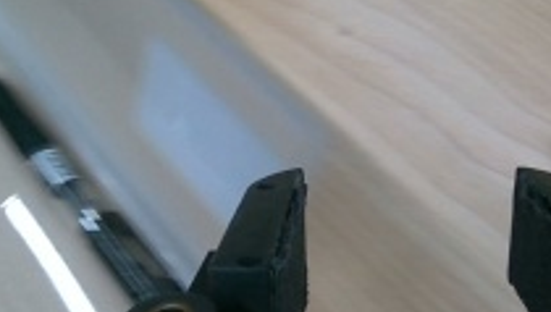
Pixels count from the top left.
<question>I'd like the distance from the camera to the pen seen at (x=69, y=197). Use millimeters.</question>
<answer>203 mm</answer>
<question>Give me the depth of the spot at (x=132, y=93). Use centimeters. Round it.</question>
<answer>23 cm</answer>
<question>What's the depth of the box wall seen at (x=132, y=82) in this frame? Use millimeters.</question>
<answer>228 mm</answer>
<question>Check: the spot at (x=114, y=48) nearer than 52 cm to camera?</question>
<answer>yes</answer>
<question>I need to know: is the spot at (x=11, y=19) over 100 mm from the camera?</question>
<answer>yes</answer>
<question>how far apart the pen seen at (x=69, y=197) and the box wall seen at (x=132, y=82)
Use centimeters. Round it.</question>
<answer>5 cm</answer>
